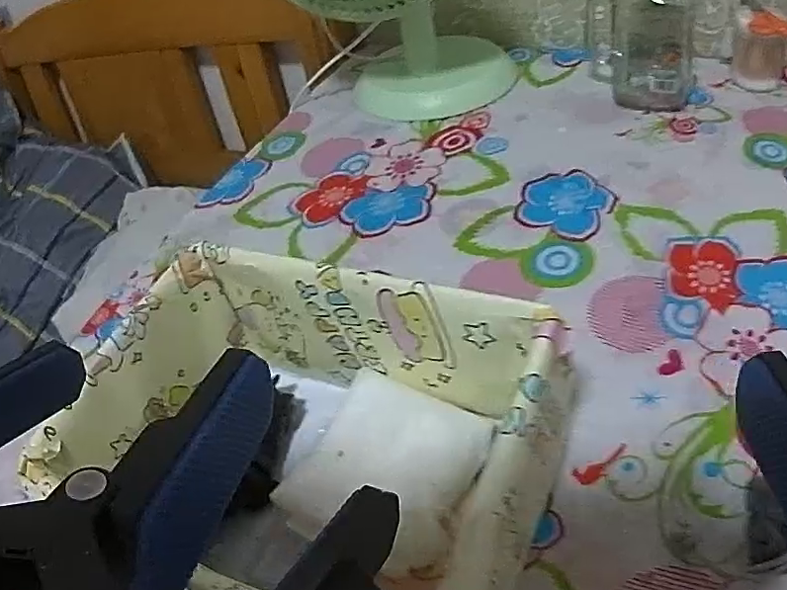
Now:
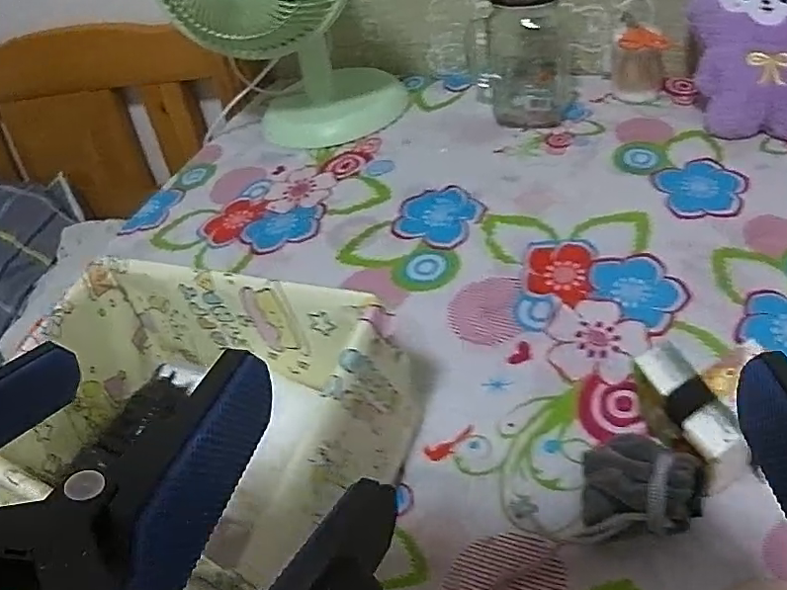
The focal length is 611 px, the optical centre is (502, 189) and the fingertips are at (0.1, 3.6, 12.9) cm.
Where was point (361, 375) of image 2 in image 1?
[541, 403]
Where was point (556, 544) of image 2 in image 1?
[721, 578]
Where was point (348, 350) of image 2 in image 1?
[529, 374]
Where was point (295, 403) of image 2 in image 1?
[438, 425]
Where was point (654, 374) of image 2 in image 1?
out of view
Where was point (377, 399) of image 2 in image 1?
[548, 426]
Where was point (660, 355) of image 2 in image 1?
out of view
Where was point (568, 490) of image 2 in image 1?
[730, 518]
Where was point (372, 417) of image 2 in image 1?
[542, 447]
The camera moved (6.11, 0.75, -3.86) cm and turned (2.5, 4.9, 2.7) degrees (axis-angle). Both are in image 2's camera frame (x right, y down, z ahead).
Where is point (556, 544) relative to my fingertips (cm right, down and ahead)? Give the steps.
In image 1: (721, 578)
Lens distortion: too large to triangulate
Depth by eye ≈ 26.0 cm
Right of the camera ≈ 2.6 cm
Down from the camera ≈ 17.2 cm
From the fingertips = (right, down, depth) - fingertips = (2.6, 17.2, 26.0) - (0.1, 3.6, 12.9) = (2.5, 13.6, 13.1) cm
Would closing now pinch that exact spot? no
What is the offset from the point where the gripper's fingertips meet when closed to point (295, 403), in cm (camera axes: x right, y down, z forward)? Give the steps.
In image 1: (438, 425)
Lens distortion: too large to triangulate
Depth by eye ≈ 30.6 cm
Right of the camera ≈ -11.4 cm
Down from the camera ≈ 11.7 cm
From the fingertips = (right, down, depth) - fingertips = (-11.4, 11.7, 30.6) - (0.1, 3.6, 12.9) = (-11.5, 8.1, 17.7) cm
Would closing now pinch that exact spot? no
